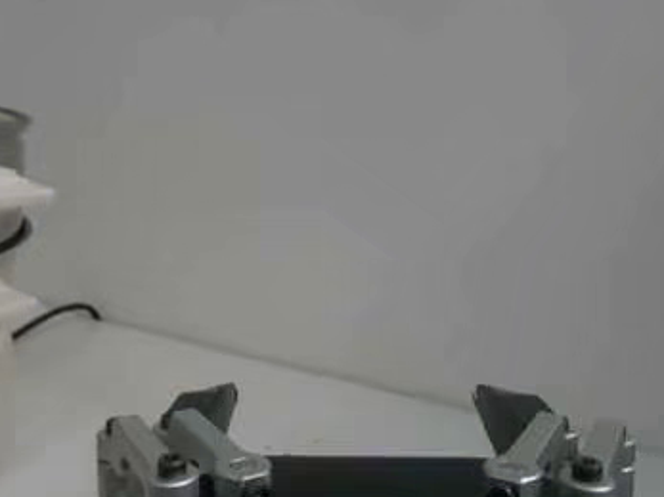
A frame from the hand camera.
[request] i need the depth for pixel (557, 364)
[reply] 22.1 in
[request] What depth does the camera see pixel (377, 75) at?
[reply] 21.8 in
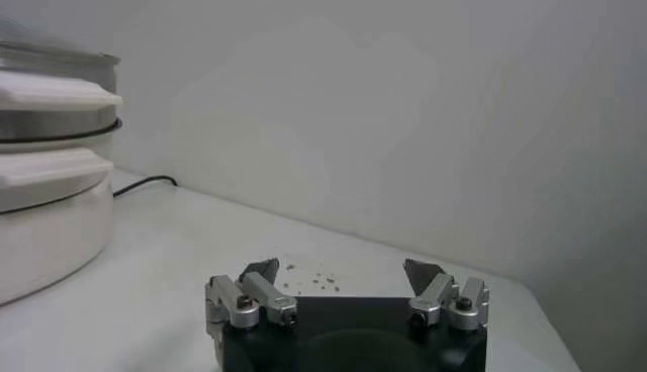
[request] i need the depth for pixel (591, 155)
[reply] 17.8 in
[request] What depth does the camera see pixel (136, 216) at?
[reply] 19.4 in
